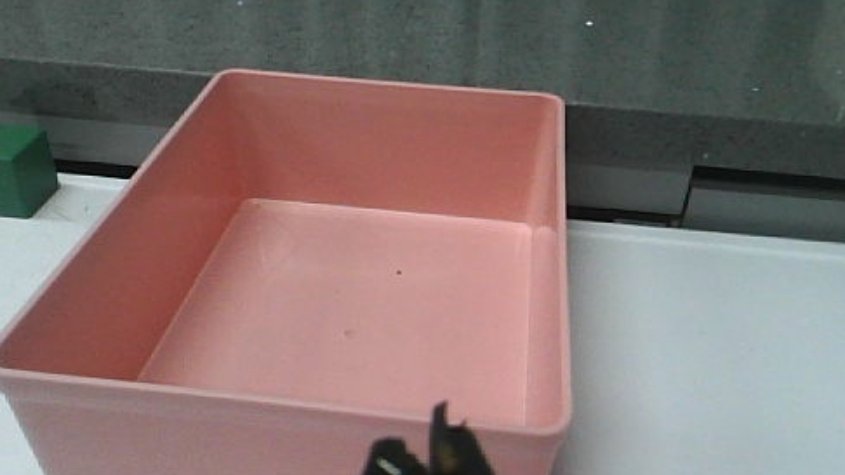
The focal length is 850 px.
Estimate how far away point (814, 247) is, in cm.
61.9
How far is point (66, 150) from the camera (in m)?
0.669
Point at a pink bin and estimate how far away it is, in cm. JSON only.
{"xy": [332, 256], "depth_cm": 58.8}
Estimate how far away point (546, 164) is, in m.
0.571
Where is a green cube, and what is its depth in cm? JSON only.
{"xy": [4, 169], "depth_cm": 59.9}
